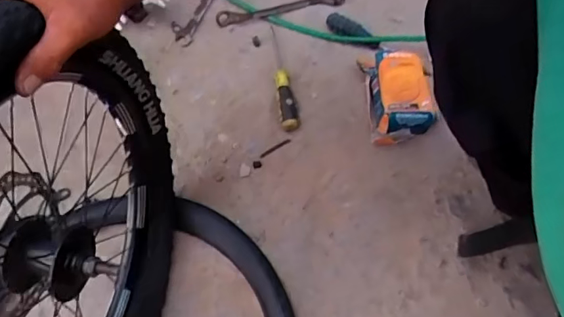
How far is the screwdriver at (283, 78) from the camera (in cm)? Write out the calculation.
Edges: (272, 25), (290, 132)
Physical size across the view ≈ 17.3 cm
Size in the image = sqrt((290 - 272)^2 + (132 - 25)^2) = 109 px
Focal length ≈ 480 px
Distance from the camera = focal length * physical size / size in the image = 480 * 17.3 / 109 = 76.2 cm
